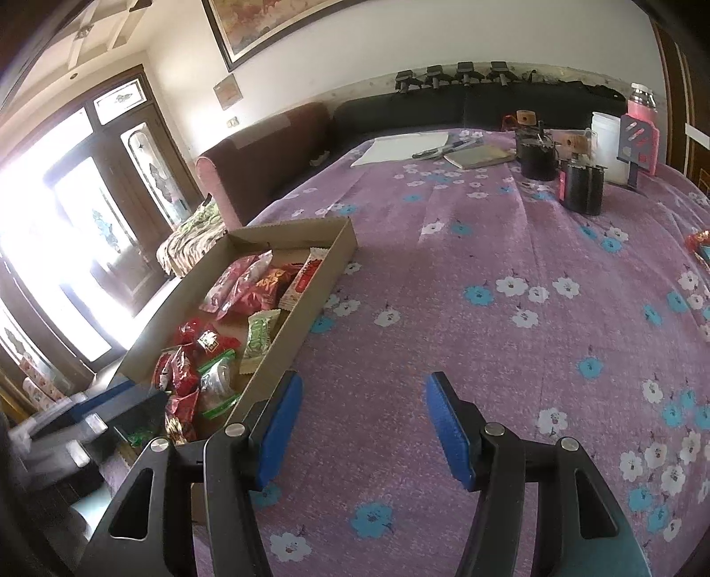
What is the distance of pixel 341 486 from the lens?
5.26 inches

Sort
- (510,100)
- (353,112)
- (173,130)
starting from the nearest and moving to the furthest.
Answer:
(510,100) → (353,112) → (173,130)

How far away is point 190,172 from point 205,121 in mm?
767

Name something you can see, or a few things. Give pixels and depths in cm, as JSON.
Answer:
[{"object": "cardboard tray", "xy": [306, 328], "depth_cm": 21.9}, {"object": "black cylindrical containers", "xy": [581, 186], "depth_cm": 21.1}]

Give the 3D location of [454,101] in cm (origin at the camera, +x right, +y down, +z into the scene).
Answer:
(48.6, -107.6, 108.6)

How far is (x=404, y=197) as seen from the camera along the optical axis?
1.164 ft

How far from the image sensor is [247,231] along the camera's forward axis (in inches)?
13.39

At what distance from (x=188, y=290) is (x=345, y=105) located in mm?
1708

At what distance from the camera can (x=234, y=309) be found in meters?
0.248

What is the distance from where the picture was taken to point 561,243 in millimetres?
211

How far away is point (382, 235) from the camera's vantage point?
0.300 m

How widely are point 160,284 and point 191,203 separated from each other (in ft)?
3.381

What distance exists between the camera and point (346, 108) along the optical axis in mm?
1418

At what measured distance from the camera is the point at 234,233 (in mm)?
350

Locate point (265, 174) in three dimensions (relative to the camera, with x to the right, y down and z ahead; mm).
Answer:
(-527, -716, 1304)

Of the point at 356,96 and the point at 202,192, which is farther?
the point at 202,192

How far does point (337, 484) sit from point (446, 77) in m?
1.712

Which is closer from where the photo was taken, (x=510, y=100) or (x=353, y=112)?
(x=510, y=100)
